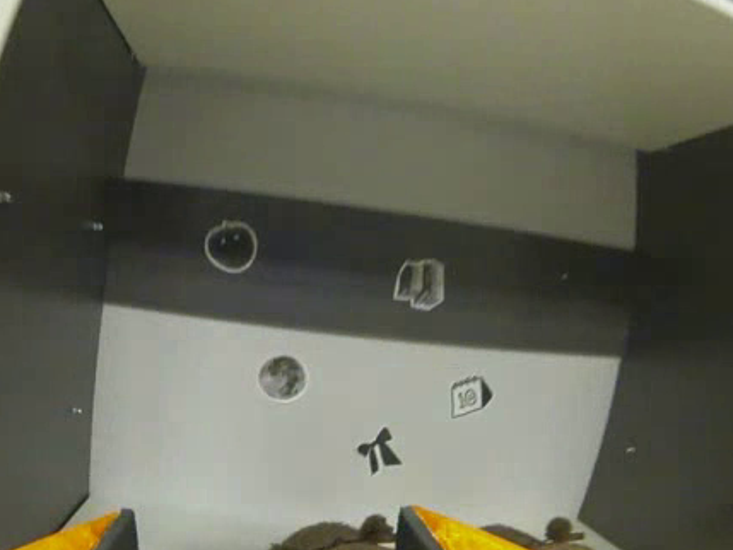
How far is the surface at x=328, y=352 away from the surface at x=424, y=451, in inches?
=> 5.2
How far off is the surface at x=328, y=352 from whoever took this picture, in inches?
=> 16.9
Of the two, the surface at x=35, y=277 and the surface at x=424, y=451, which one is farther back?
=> surface at x=424, y=451
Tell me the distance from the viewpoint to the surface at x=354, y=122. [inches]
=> 16.6
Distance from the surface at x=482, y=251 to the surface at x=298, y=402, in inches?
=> 8.1
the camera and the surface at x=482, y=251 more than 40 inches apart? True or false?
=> false
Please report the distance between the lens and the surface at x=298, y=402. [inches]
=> 16.9
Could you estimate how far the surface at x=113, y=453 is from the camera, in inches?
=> 16.0
